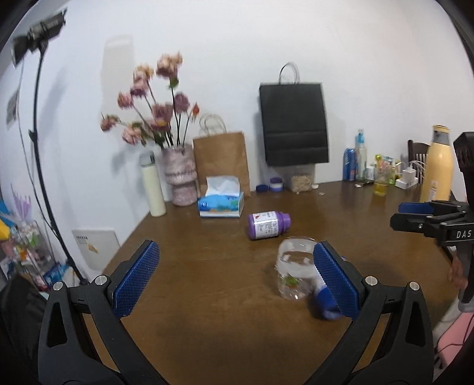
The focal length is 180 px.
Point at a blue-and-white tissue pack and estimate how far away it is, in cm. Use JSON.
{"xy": [222, 201], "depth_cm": 57.1}
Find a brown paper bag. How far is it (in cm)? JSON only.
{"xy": [221, 154], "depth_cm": 71.0}
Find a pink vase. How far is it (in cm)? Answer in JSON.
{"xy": [178, 159], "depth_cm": 64.4}
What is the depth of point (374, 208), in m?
0.49
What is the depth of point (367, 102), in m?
0.71
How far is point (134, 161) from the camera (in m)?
0.75
